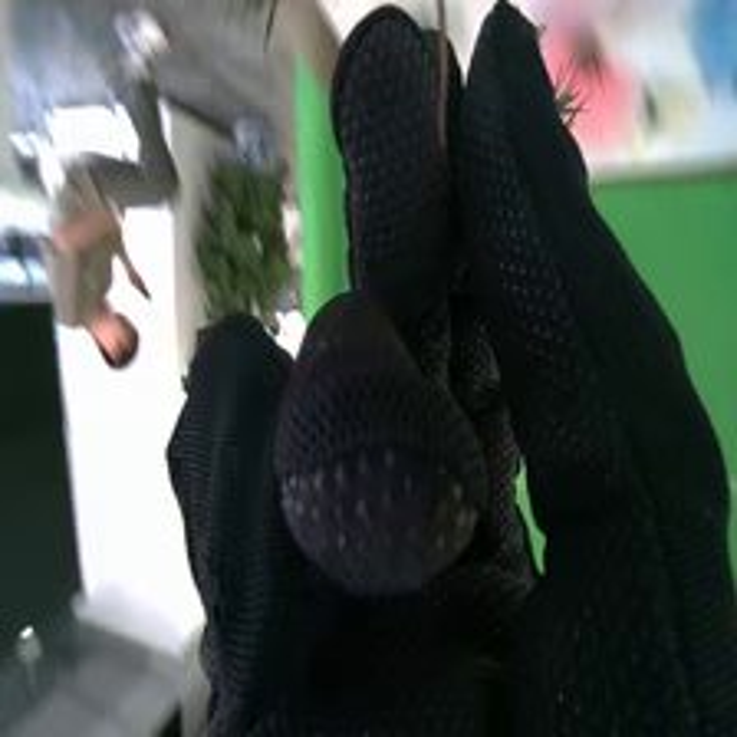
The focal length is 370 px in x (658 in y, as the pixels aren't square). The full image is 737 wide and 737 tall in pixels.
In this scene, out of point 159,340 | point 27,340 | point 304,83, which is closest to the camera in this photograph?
point 27,340

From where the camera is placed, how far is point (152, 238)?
2646 millimetres

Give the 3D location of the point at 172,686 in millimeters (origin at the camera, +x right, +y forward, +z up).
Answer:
(-1517, 2801, -1370)

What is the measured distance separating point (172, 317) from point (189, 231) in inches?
14.74

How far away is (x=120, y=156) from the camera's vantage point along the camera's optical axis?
1.993 m

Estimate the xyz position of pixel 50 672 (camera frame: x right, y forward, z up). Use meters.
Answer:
(-2.408, 2.765, -1.295)

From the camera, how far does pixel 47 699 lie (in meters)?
2.647

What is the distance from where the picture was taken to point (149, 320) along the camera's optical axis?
8.849ft

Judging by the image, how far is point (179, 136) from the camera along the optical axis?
2.613 metres

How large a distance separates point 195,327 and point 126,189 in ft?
2.917

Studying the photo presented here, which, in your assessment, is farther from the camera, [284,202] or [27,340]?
[284,202]

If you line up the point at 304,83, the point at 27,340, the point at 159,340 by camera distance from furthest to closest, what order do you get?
the point at 159,340
the point at 304,83
the point at 27,340

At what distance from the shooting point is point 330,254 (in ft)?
4.694

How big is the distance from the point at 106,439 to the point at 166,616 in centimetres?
89.2

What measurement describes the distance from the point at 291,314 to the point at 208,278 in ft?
2.116

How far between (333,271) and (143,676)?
2.627 meters

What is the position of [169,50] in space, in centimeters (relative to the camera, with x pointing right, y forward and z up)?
(-109.9, 199.7, 96.1)

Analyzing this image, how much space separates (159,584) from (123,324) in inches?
48.08

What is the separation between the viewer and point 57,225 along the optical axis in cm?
185.0

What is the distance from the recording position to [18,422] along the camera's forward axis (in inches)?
24.89

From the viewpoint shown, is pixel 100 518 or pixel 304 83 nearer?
pixel 304 83

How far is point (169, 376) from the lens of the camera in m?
2.717

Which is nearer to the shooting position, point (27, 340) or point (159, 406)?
point (27, 340)
